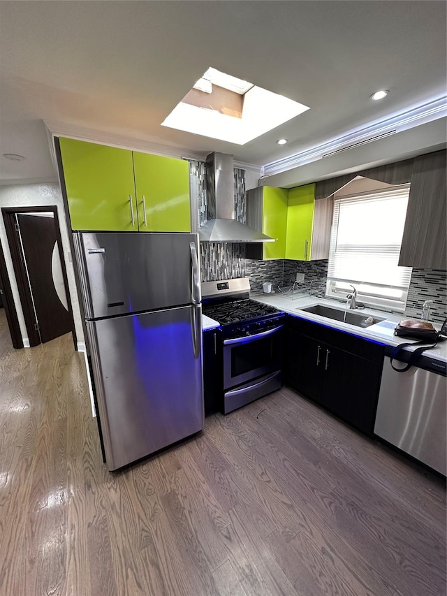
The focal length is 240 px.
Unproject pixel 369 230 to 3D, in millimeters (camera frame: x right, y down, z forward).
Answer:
(1415, -658, 2340)

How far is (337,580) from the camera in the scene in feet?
3.77

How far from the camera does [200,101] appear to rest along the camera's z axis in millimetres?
1763

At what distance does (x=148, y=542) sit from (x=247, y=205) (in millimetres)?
2858

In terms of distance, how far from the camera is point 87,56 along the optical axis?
1.11 m

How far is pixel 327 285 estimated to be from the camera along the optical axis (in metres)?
2.74

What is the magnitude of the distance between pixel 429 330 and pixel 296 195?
1.75 meters

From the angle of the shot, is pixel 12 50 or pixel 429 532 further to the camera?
pixel 429 532

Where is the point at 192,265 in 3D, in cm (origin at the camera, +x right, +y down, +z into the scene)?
(-22, -23, 169)

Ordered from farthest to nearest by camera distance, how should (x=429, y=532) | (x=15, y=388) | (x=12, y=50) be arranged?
(x=15, y=388) → (x=429, y=532) → (x=12, y=50)

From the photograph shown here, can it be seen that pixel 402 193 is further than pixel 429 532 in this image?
Yes

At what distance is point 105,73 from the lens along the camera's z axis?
1231 millimetres

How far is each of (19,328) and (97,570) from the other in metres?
3.59

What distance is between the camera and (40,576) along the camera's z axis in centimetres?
117

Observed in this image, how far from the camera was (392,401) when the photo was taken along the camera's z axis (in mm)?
1713

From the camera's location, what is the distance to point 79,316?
141 inches

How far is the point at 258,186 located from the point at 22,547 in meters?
3.26

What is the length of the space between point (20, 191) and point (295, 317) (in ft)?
13.0

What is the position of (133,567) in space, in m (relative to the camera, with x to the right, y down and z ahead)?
(-0.45, 1.35, 1.21)

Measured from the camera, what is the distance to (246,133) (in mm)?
2031

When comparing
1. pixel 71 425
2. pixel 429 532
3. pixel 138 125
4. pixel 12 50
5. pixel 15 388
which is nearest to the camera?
pixel 12 50

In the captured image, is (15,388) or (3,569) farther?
(15,388)

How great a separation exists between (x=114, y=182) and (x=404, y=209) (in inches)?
90.9
